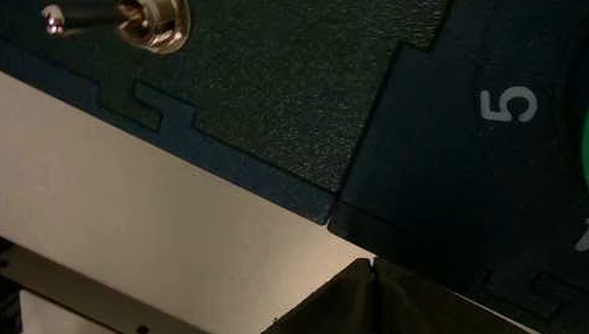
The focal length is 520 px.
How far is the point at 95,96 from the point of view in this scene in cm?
13.6

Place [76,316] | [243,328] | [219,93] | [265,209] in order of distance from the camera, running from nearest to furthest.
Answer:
[219,93], [265,209], [243,328], [76,316]

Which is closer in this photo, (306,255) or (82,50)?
(82,50)

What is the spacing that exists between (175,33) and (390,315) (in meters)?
0.08

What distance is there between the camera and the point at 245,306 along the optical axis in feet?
0.91

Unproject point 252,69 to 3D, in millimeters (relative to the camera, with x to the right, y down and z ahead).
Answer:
(-9, -21, 114)

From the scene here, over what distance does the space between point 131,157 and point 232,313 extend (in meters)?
0.10

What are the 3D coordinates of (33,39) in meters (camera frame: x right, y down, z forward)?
(-0.064, -0.031, 0.136)

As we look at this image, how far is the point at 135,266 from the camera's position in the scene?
293 millimetres

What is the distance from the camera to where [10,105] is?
0.27 meters

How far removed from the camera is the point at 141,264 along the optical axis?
0.29m

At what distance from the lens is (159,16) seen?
11.3 centimetres

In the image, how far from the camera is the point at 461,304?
99 millimetres

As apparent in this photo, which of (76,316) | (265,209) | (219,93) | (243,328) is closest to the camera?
(219,93)

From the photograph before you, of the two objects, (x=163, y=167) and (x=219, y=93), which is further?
(x=163, y=167)

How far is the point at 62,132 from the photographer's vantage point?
0.27 m

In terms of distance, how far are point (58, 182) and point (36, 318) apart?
26.3 centimetres

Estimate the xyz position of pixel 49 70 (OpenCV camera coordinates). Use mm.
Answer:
(-61, -24, 138)

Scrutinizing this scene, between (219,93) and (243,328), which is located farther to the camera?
(243,328)

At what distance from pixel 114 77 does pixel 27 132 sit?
173 millimetres

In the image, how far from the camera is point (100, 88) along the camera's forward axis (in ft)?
0.44

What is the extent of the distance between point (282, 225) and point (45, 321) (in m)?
0.34
